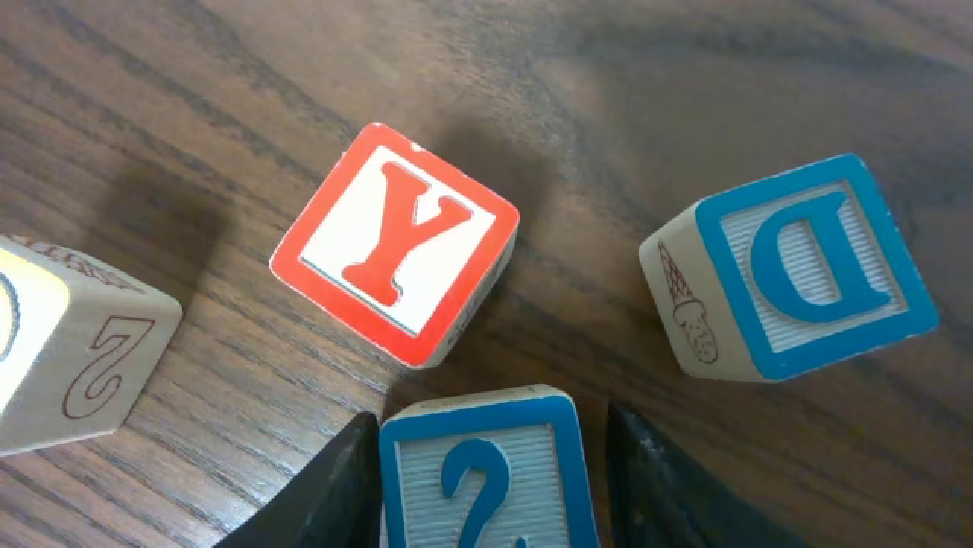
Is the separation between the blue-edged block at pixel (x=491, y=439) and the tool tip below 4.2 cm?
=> Yes
